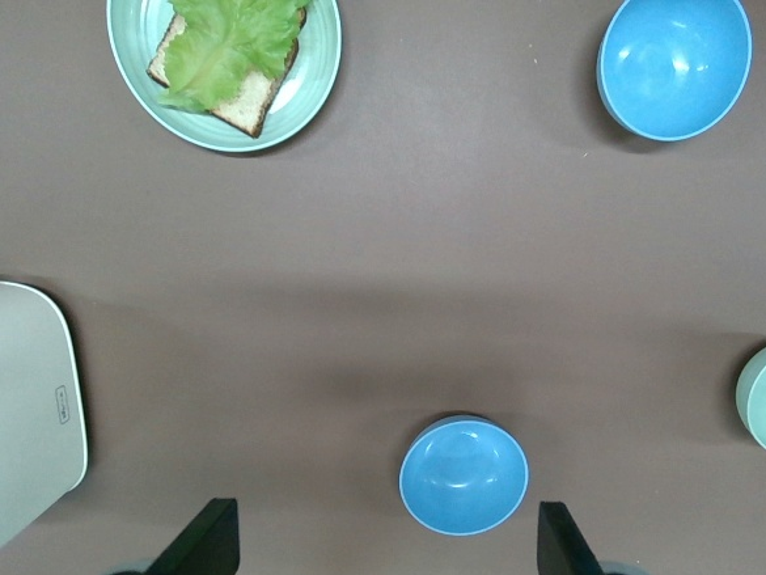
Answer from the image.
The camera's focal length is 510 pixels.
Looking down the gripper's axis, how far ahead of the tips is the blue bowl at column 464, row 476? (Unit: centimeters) 39.1
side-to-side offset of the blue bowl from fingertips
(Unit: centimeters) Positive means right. +5.5
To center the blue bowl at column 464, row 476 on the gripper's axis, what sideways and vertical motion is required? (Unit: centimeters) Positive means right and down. [+5.5, +14.7]
